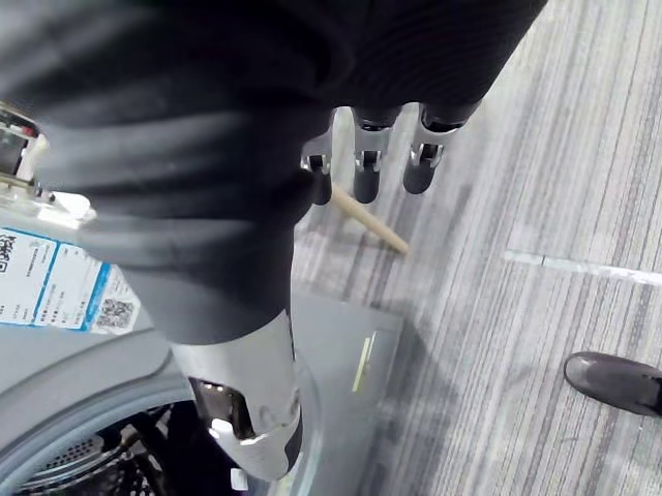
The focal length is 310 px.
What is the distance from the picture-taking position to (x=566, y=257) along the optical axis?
525mm

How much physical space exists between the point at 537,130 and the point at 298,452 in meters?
0.729

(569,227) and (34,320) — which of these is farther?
(569,227)

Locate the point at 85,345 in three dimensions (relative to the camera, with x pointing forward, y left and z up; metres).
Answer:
(0.240, 0.187, -0.067)

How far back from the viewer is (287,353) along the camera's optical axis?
0.244 ft

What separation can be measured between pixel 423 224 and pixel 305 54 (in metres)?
0.679

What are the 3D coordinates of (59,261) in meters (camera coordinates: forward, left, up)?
(0.221, 0.192, -0.001)

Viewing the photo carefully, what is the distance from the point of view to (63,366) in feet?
0.759

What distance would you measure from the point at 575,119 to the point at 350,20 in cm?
72.6

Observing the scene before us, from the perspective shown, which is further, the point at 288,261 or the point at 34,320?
the point at 34,320

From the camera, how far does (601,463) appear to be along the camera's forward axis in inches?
17.29

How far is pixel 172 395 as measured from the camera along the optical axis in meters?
0.306

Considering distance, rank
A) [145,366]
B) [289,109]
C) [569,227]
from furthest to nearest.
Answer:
[569,227]
[145,366]
[289,109]

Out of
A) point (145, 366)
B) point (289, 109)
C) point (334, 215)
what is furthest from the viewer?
point (334, 215)

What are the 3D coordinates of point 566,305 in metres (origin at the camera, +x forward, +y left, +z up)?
(0.510, -0.393, -0.074)

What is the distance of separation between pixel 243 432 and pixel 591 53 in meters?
0.849

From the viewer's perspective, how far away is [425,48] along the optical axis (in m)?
0.063

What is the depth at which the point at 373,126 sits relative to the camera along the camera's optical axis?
139 mm

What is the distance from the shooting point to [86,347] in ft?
0.790

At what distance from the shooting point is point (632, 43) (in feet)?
1.785

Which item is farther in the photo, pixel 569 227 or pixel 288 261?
pixel 569 227

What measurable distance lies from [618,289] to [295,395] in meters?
0.605

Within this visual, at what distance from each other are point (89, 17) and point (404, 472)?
2.352 ft
